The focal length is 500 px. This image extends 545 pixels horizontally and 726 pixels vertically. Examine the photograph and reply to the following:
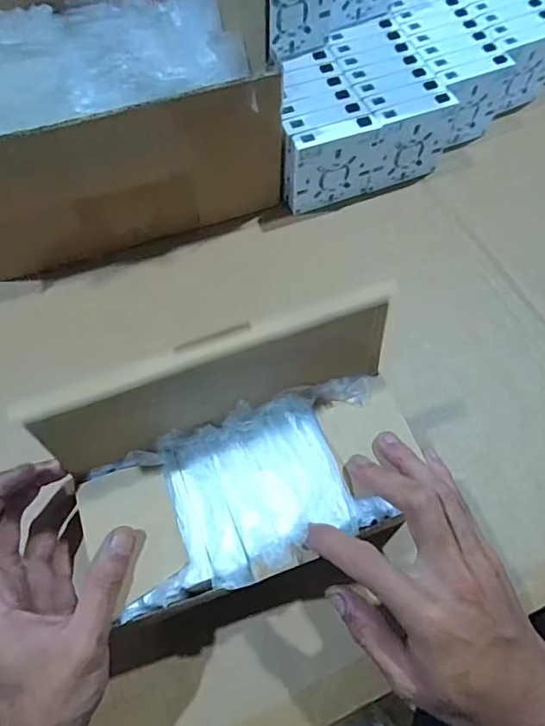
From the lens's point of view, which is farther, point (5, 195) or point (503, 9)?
point (503, 9)

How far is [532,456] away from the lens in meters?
0.423

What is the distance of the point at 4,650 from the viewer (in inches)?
10.11

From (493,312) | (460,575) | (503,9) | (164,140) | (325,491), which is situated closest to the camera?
(460,575)

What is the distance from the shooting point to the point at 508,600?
27.3cm

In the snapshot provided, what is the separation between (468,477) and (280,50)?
0.446 meters

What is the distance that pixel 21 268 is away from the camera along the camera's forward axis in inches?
19.32

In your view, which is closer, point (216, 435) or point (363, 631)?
point (363, 631)

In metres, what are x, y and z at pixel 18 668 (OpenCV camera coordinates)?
(-0.130, 0.156, 0.255)

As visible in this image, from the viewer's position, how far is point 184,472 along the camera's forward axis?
0.315m

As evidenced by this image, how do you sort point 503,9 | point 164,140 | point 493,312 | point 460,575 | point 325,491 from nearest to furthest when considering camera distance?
point 460,575
point 325,491
point 164,140
point 493,312
point 503,9

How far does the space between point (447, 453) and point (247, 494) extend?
0.195m

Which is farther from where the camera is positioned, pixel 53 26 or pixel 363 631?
pixel 53 26

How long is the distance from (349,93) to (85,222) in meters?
0.286

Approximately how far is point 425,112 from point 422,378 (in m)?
0.258

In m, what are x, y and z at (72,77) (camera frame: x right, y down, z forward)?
(-0.183, -0.261, 0.456)

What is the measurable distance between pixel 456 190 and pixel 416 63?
0.133 m

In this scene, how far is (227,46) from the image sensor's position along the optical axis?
1.419ft

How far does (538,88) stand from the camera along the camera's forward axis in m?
0.591

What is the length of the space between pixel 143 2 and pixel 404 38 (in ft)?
0.958

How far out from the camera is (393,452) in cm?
31.2

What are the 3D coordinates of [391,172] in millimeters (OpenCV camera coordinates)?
(128, -203, 534)

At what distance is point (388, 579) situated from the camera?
10.32 inches
